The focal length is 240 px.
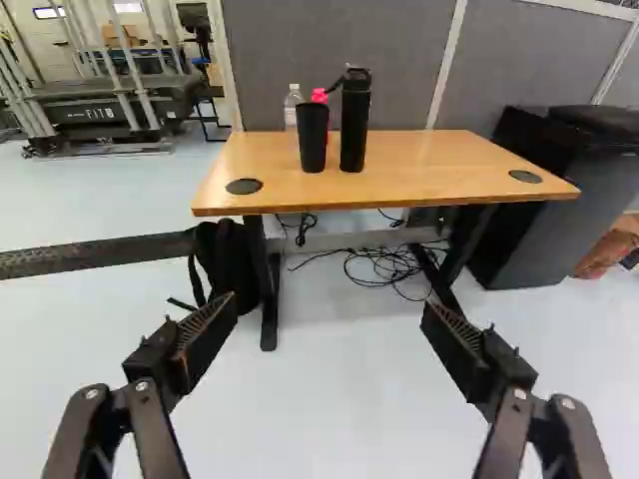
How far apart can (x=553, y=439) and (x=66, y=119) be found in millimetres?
3752

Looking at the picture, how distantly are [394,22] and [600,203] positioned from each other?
1.076m

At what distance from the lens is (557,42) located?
0.933 m

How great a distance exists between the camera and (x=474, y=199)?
0.621 m

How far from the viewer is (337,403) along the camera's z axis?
0.839m

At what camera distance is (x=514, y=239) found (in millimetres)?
1056

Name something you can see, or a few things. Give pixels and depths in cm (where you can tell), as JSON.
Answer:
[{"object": "clear bottle", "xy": [292, 103]}, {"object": "black tumbler", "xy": [312, 140], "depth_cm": 63.1}, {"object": "black flask", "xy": [354, 124], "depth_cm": 61.5}, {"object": "table", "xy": [419, 161], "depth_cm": 78.8}]

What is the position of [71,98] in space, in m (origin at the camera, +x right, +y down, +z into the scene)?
(-2.466, -1.449, 2.192)

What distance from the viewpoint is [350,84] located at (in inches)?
22.03

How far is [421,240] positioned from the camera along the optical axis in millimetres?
1536

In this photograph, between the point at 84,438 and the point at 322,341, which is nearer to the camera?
the point at 84,438

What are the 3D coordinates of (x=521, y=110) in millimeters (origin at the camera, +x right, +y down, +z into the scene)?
(838, -601, 1012)

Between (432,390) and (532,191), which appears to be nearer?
(532,191)

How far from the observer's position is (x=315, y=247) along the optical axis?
1441mm

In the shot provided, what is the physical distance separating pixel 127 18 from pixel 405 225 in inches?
234.12

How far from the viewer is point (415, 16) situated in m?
0.839

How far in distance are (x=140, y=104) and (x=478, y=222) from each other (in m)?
3.084

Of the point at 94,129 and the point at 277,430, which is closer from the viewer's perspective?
the point at 277,430
